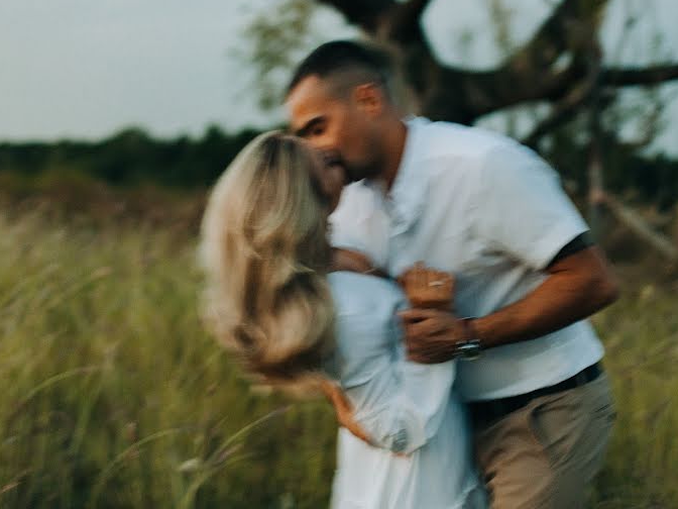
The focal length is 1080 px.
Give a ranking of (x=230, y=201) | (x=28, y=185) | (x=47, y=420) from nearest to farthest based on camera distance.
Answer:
(x=230, y=201) < (x=47, y=420) < (x=28, y=185)

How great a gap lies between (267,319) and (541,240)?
62 cm

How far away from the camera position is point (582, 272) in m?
2.36

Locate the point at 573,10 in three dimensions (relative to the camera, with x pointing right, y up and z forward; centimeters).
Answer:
(207, 215, 953)

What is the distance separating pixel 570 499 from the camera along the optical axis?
8.15ft

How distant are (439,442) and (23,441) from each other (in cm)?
190

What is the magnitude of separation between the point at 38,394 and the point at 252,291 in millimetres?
2056

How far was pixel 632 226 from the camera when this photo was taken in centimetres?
1099

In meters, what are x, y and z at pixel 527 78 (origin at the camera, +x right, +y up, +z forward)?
(1.91, 1.79, 10.96)

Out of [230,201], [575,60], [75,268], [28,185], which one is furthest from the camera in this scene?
[28,185]

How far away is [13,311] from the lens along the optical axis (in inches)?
191

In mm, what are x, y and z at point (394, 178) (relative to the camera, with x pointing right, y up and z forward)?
(135, 183, 2597)

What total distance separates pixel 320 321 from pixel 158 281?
4006 millimetres

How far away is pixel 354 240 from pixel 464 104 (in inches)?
349

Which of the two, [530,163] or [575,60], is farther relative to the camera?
[575,60]

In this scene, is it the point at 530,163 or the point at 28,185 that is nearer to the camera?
the point at 530,163

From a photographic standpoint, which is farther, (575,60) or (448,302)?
(575,60)

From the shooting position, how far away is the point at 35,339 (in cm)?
460

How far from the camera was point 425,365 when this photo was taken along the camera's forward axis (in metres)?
2.31

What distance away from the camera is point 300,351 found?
7.22 ft

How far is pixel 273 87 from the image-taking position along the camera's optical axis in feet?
41.5

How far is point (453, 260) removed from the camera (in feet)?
8.21

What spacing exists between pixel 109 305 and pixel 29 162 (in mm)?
15112
